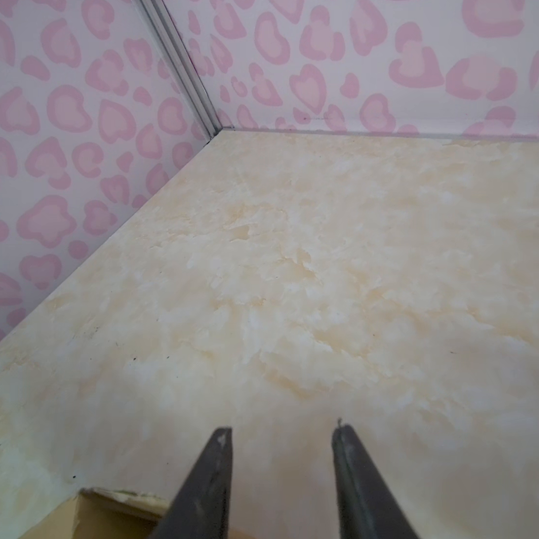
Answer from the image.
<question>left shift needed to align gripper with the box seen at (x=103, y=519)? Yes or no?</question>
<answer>Yes.</answer>
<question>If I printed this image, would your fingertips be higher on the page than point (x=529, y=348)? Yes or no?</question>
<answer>No.</answer>
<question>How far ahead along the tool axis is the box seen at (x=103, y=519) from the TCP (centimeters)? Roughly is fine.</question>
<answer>1 centimeter.</answer>
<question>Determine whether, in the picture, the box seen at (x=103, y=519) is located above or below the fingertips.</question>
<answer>In the picture, the box seen at (x=103, y=519) is below the fingertips.</answer>
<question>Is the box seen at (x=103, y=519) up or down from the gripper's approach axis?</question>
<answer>The gripper should go down.</answer>
